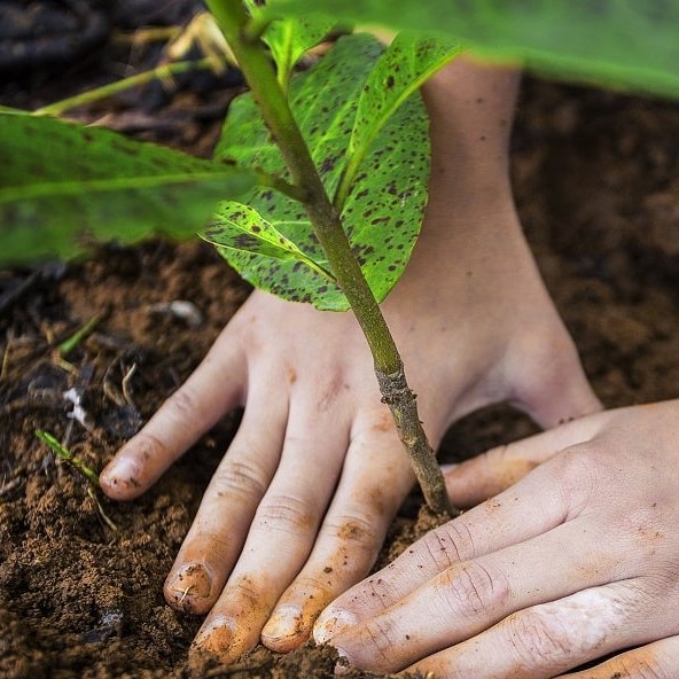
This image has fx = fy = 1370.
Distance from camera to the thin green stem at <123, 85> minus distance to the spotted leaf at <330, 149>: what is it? The thin green stem at <123, 85> is 13.5 cm farther back.
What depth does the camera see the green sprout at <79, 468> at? Roughly 37.4 cm.
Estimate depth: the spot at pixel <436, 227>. I'd estimate 41.2 cm.
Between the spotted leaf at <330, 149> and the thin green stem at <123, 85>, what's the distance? About 16.9 cm apart.
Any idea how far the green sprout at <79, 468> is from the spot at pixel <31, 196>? Best guess: 13.4 cm.
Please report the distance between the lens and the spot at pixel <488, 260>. I'd estimate 41.4 cm.
